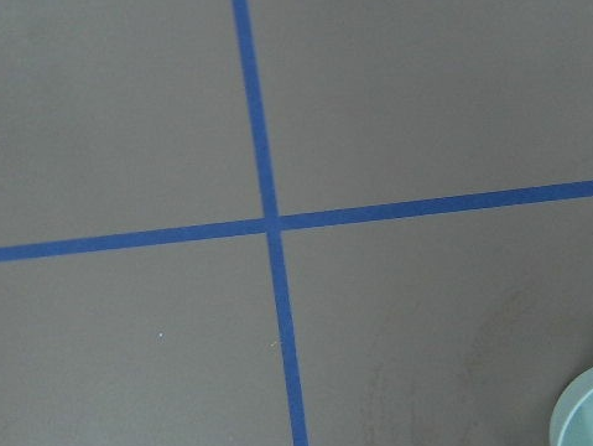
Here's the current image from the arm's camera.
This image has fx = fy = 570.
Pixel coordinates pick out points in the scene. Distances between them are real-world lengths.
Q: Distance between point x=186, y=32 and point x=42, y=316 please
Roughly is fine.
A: Around 22 centimetres
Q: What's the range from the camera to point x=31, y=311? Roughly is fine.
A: Around 41 centimetres
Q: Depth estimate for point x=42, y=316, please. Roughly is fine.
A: Around 41 centimetres
